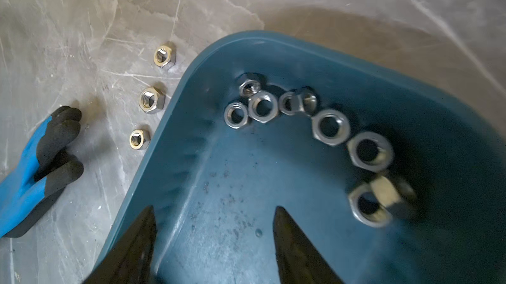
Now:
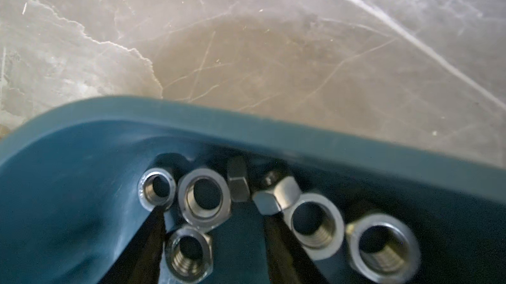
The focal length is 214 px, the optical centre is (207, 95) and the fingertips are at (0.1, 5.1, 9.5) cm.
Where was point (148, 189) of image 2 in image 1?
[248, 91]
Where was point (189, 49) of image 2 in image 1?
[290, 20]
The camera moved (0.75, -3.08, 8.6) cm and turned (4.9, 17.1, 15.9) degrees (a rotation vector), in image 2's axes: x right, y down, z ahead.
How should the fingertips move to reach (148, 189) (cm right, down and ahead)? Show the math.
Match in image 1: (248, 91)
Lens distortion: small
With the camera's turn undone = (248, 91) rotated by (-4.9, -17.1, -15.9) degrees = (184, 107)
Disparity in y = 107 − 189 = -82 px
Pixels from centre = 107 − 95 = 12 px
Depth = (focal length × move down − pixels from centre × move ahead) ÷ disparity = (214 × (-3.08) − 12 × 8.6) ÷ (-82) = (-659.12 − 103.2) ÷ (-82) = -762.32 ÷ (-82) = 9.3 cm
Right of the camera ≈ -2.6 cm
Down from the camera ≈ 3.8 cm
From the fingertips = (right, down, depth) − fingertips = (-2.6, 3.8, 9.3) − (0.1, 5.1, 9.5) = (-2.7, -1.3, -0.2) cm
Between the fingers? maybe
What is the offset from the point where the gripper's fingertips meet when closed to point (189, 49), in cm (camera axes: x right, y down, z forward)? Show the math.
Match in image 1: (290, 20)
Lens distortion: small, but non-square pixels can throw off triangulation
Depth ≈ 12.1 cm
Right of the camera = (x − centre x) × depth ÷ focal length = (189 − 207) × 12.1 ÷ 214 = -1.0 cm
Down from the camera = (y − centre y) × depth ÷ focal length = (49 − 95) × 12.1 ÷ 214 = -2.6 cm
From the fingertips = (right, down, depth) − fingertips = (-1.0, -2.6, 12.1) − (0.1, 5.1, 9.5) = (-1.1, -7.7, 2.6) cm
Between the fingers? no
